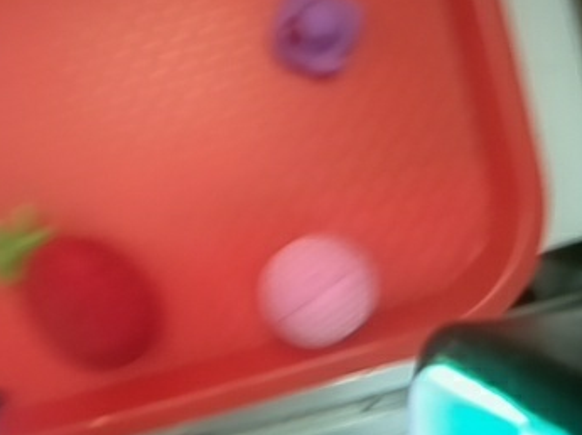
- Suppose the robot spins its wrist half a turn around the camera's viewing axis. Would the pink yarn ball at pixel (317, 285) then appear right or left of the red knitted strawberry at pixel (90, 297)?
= left
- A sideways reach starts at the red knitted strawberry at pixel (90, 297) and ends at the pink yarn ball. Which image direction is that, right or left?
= right
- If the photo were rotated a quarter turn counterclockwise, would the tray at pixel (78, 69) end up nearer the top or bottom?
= bottom
